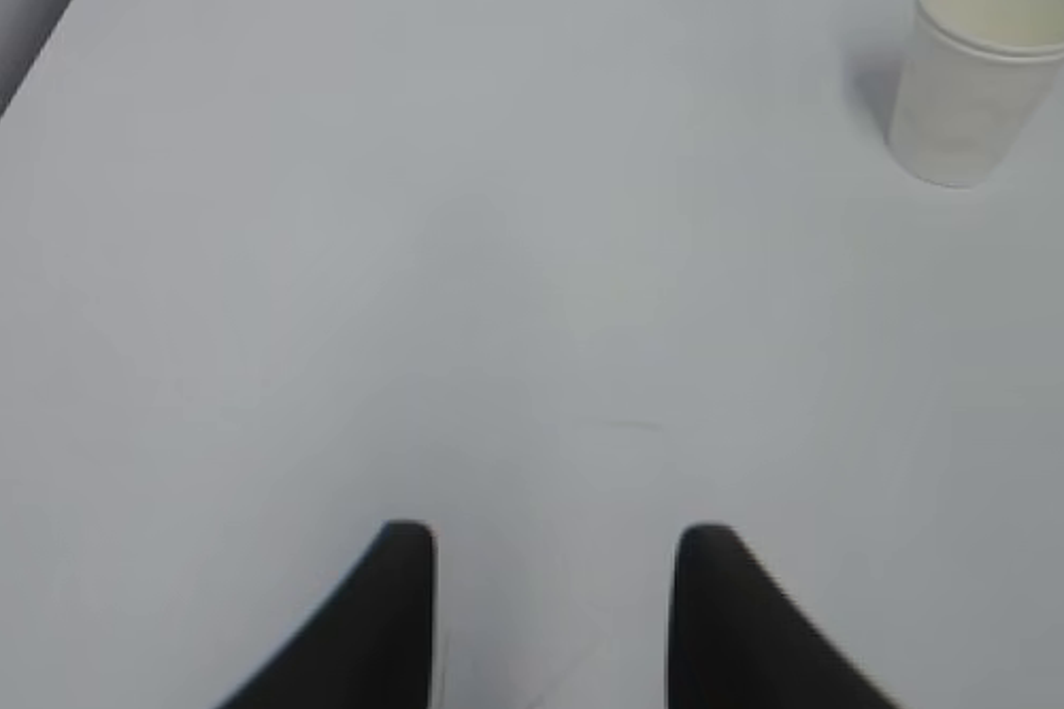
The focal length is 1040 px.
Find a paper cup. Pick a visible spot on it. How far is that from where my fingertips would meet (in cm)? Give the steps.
Where the fingertips would meet: at (562, 573), depth ≈ 12.0 cm
Paper cup: at (1003, 22), depth ≈ 47.6 cm
Ahead = object depth − fingertip depth = 47.6 − 12.0 = 35.6 cm
Right of the fingertips ≈ 20.6 cm
Down from the fingertips ≈ -15.6 cm
Distance = √(ahead² + right² + down²) = √(35.6² + 20.6² + (-15.6)²) = 44.0 cm
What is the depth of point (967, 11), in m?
0.484
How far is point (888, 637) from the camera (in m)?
0.354
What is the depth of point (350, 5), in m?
0.580
